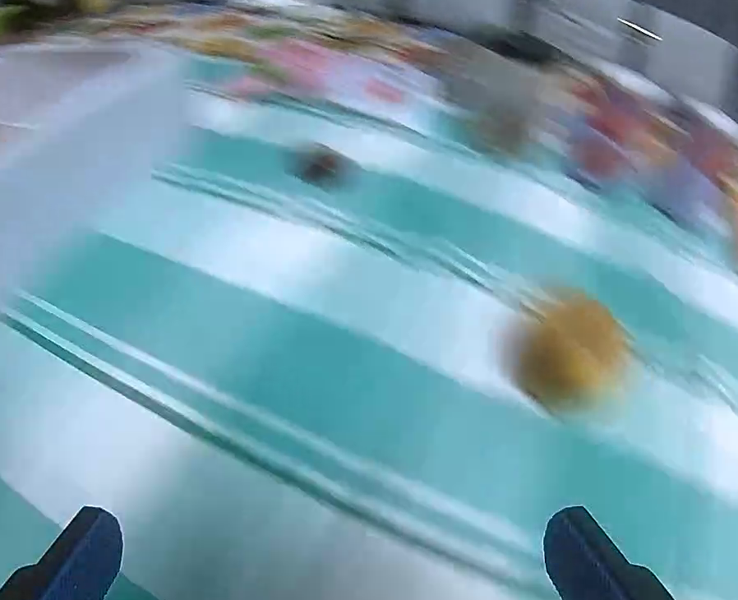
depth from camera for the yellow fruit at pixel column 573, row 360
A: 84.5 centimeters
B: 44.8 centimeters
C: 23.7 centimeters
C
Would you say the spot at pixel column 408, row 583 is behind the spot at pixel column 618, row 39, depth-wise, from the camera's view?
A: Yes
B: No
B
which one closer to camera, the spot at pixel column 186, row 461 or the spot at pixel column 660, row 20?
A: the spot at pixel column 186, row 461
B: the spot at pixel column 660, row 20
A
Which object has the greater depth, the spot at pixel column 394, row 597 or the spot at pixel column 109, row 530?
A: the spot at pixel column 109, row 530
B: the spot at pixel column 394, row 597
B
